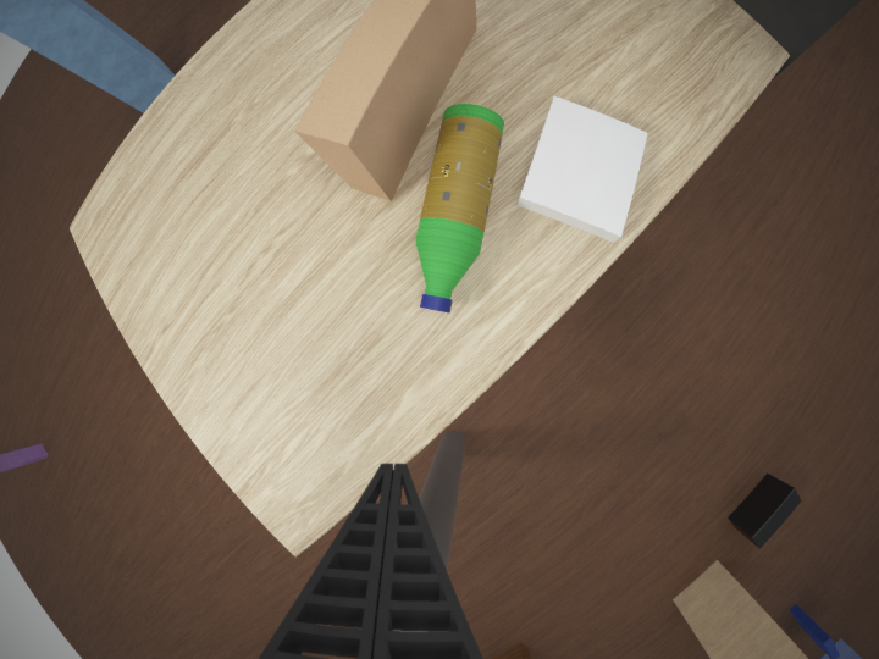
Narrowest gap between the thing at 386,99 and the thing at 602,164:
12 centimetres
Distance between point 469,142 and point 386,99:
9 centimetres
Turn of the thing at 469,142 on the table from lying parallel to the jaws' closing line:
79°
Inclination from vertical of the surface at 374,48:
90°
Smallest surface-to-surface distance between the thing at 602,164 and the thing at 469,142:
3 centimetres
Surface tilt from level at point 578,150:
0°
